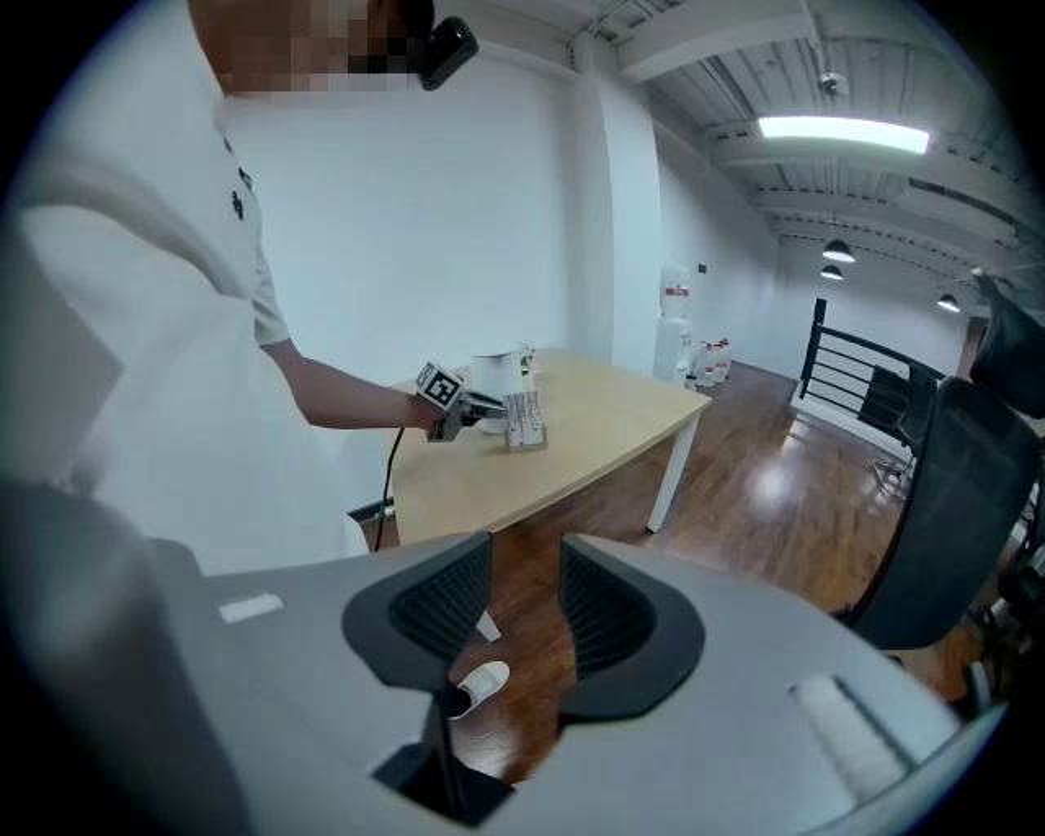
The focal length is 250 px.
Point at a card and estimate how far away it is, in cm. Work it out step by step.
Position in the image: (523, 420)
Edge pixels: (524, 391), (527, 449)
Size in the image = sqrt((527 - 524)^2 + (449 - 391)^2) = 58 px
True size ≈ 13.9 cm
Depth = focal length * true size / size in the image = 250 * 13.9 / 58 = 59.9 cm
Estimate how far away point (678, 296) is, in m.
1.615
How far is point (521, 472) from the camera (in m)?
0.518
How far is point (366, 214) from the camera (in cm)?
74.3
